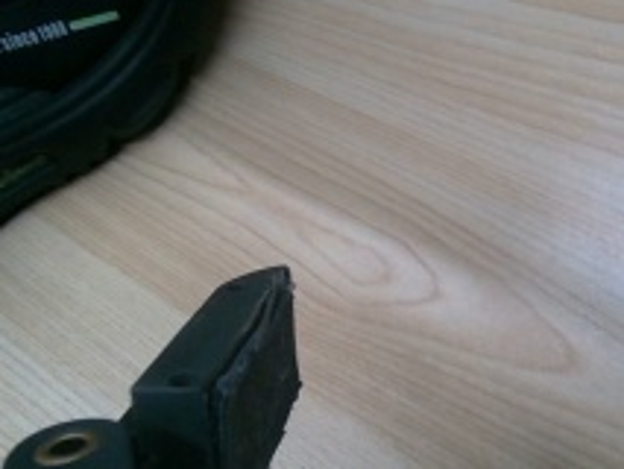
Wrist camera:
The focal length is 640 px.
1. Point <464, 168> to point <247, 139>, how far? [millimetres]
69 millimeters
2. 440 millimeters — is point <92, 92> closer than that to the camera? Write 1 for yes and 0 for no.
1
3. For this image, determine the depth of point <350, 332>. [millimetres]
156 millimeters
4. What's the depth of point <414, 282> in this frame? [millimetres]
157 millimeters
